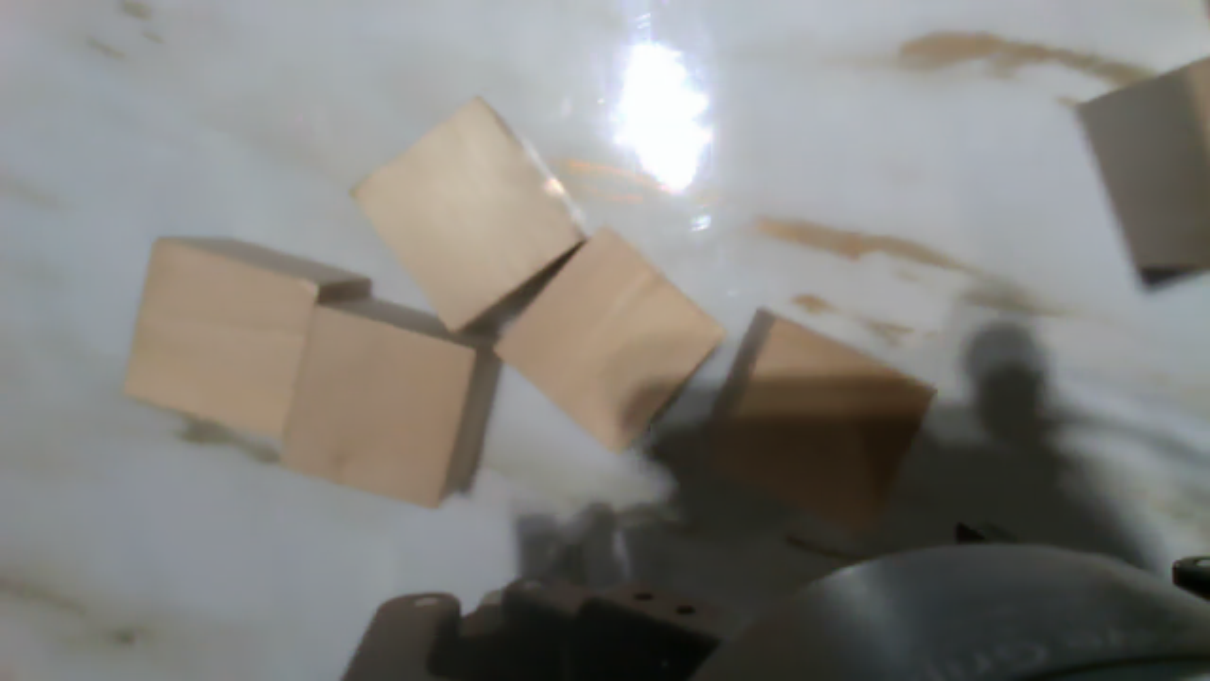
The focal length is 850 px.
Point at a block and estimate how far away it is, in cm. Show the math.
Position in the image: (611, 339)
Opposite edges: (548, 286), (671, 396)
Span in the image = sqrt((671 - 548)^2 + (396 - 286)^2) = 165 px
Real span ≈ 4.8 cm
Distance = focal length * real span / span in the image = 850 * 4.8 / 165 = 24.7 cm
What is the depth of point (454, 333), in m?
0.264
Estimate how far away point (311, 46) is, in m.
0.292
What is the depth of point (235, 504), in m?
0.304
